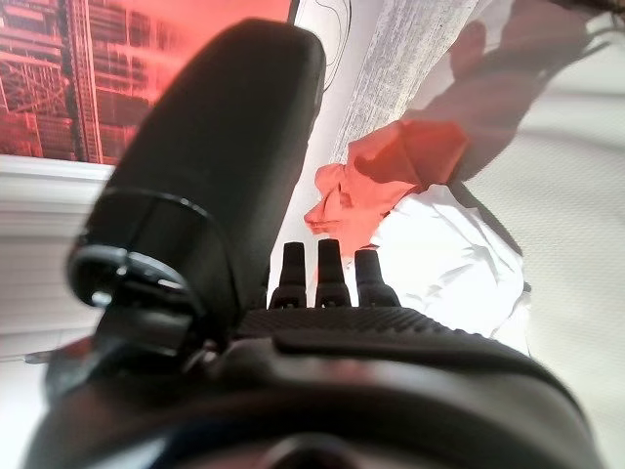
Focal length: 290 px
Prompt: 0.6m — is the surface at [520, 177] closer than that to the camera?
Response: Yes

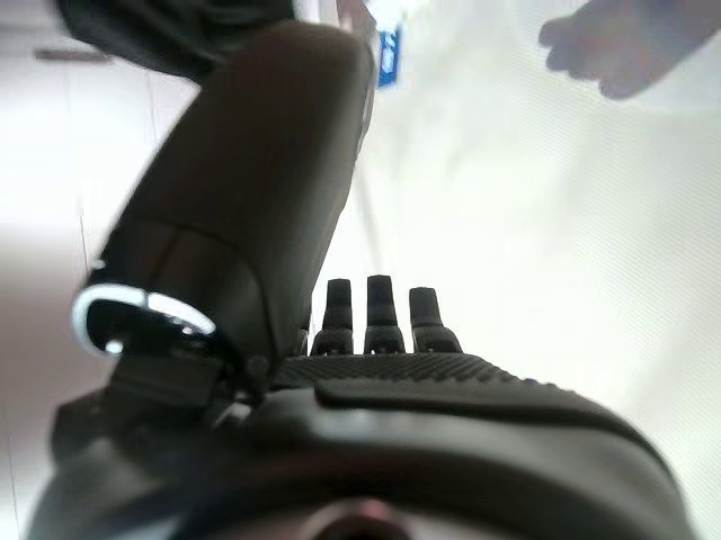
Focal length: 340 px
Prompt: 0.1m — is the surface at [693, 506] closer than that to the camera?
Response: No

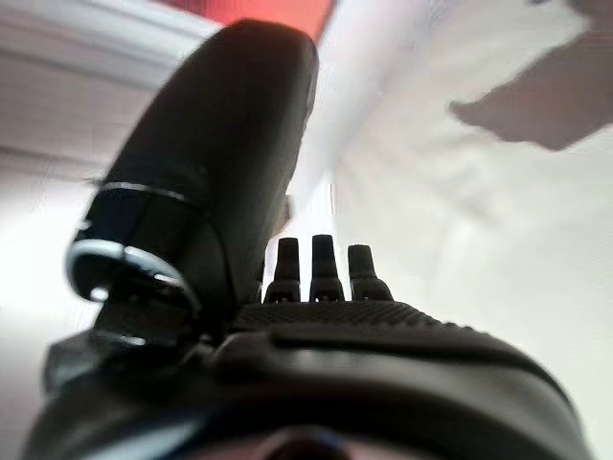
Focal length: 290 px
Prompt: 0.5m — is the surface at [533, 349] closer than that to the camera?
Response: Yes

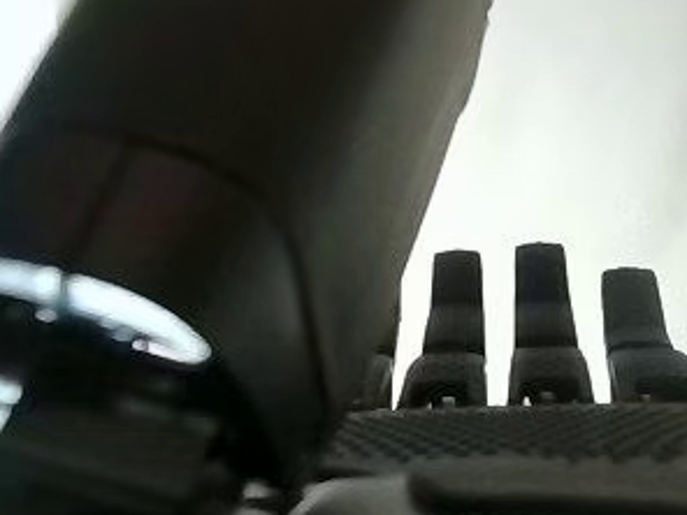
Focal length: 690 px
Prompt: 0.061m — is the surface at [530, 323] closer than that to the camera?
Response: No

